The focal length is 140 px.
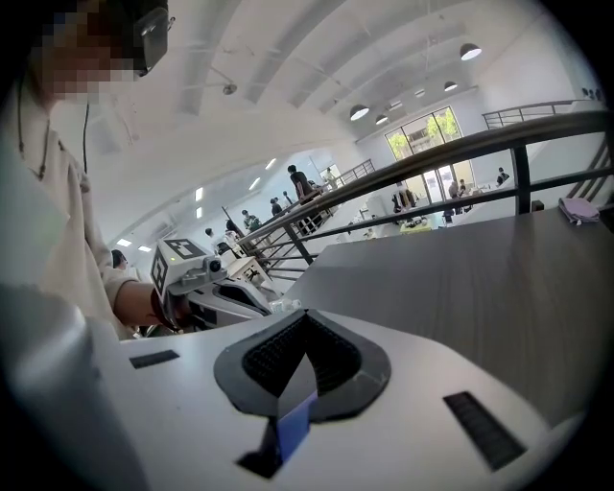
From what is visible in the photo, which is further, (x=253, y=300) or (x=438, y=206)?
(x=438, y=206)

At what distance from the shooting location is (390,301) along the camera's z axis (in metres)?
0.339

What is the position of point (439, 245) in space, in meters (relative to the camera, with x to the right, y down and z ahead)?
(0.437, 0.030, 0.381)

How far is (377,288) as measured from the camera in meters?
0.404

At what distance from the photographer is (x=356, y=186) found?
0.687 metres

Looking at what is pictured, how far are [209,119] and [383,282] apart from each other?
13.684ft

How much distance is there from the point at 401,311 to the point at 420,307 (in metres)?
0.048

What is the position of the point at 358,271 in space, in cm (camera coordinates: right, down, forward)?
(19.0, 13.1, 52.0)

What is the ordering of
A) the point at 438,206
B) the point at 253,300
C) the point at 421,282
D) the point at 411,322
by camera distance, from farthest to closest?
the point at 438,206
the point at 421,282
the point at 411,322
the point at 253,300

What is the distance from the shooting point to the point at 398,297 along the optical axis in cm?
33.5

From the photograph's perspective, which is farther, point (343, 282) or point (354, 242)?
point (354, 242)

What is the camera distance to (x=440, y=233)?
0.421 meters

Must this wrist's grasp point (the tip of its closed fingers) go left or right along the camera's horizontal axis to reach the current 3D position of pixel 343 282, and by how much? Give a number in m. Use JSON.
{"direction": "right", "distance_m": 0.141}

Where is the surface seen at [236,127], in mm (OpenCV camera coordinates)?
(-1709, -2635, 2766)

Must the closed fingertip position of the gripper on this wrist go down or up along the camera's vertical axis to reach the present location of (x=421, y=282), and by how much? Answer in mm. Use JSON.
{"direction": "down", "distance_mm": 72}

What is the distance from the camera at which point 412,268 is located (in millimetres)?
385

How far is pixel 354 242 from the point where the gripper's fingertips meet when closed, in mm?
674

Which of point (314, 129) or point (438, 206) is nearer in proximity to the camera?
point (438, 206)

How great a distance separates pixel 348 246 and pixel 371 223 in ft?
0.626

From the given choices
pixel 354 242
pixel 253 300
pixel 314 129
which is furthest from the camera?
pixel 314 129

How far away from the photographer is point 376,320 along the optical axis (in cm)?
31.6

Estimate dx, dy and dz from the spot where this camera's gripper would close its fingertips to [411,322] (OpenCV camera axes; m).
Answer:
(0.241, 0.142, 0.153)

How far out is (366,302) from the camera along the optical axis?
38.1cm

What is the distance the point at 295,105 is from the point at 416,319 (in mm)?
5968

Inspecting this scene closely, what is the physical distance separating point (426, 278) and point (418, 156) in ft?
1.535

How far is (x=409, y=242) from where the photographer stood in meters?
0.492

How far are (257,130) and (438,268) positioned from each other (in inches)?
169.83
